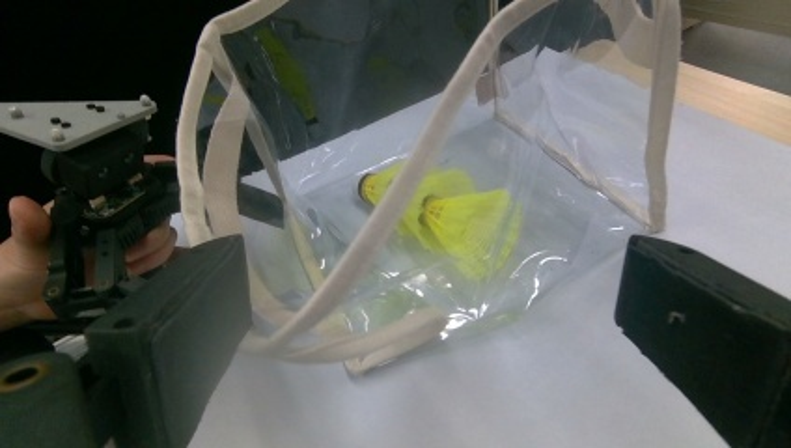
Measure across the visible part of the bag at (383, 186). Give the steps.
Actual span ~ 27.3 cm
Opposite edges: (181, 186), (665, 186)
Apparent span = 665 - 181 = 484 px
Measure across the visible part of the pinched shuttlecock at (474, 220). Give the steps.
Actual span ~ 6.0 cm
Opposite edges: (455, 196), (505, 259)
Apparent span = sqrt((505 - 455)**2 + (259 - 196)**2) = 80 px
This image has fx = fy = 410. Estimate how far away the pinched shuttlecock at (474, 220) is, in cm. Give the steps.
Distance from the camera = focal length * actual span / apparent span = 410 * 6.0 / 80 = 30.8 cm
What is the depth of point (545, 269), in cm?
29.1
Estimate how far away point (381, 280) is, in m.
0.31
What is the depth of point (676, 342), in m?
0.08
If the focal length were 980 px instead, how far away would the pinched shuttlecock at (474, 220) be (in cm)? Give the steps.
Distance from the camera = focal length * actual span / apparent span = 980 * 6.0 / 80 = 73.5 cm
